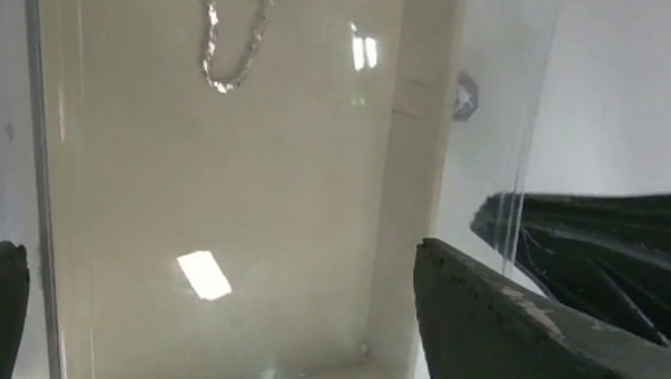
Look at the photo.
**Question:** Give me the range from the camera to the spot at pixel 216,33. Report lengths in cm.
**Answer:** About 21.0 cm

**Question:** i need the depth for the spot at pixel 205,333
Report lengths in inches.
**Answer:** About 9.5 in

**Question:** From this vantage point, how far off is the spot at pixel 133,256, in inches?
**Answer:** About 8.6 in

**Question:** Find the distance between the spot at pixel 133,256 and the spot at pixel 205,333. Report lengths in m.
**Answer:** About 0.043 m

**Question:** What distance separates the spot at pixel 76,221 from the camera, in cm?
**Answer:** About 20.5 cm

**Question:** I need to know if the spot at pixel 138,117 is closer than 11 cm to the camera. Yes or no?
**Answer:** No

